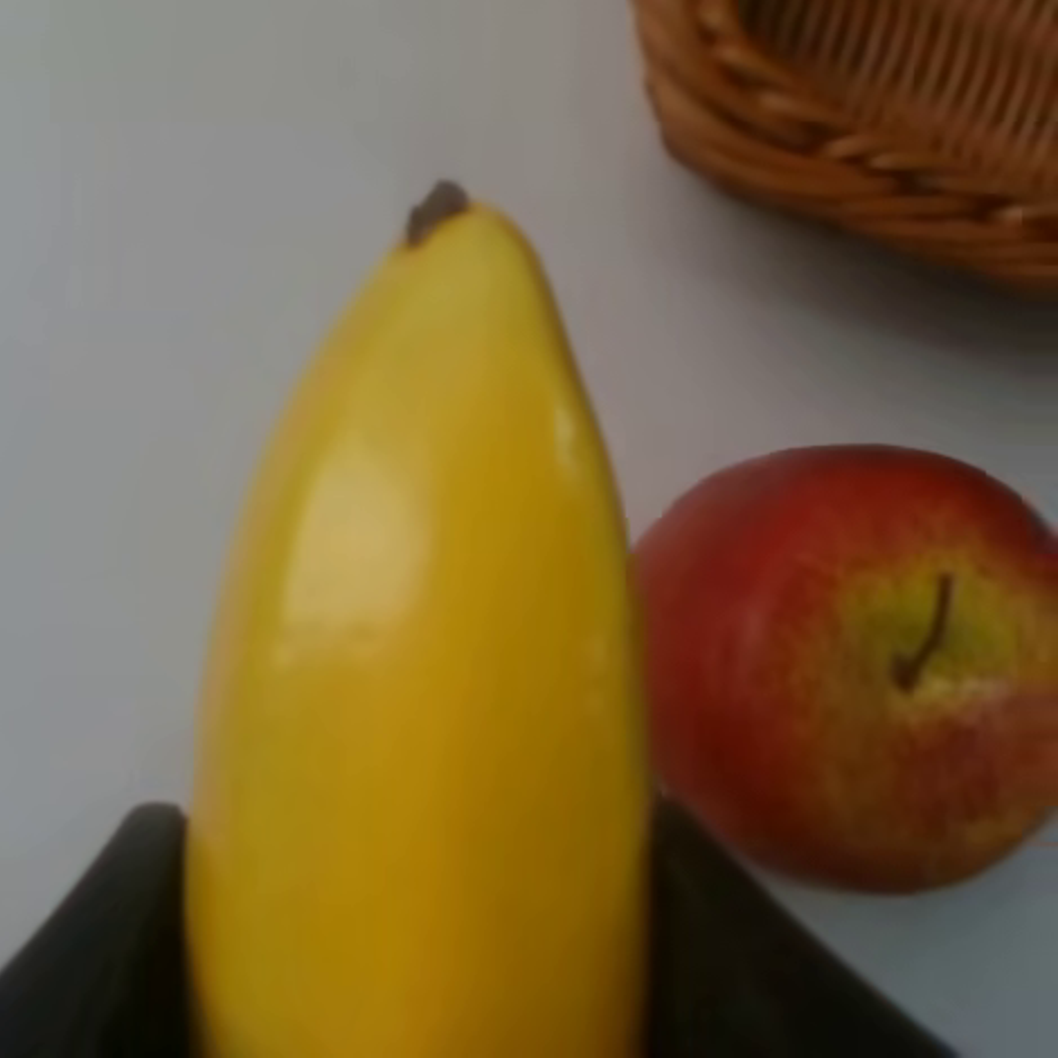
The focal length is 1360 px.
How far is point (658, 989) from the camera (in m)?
0.088
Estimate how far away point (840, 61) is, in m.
0.278
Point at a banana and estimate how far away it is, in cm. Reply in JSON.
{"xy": [415, 651], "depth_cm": 8.0}
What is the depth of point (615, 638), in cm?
8.6
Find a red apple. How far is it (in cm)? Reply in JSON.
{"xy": [847, 651], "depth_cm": 21.6}
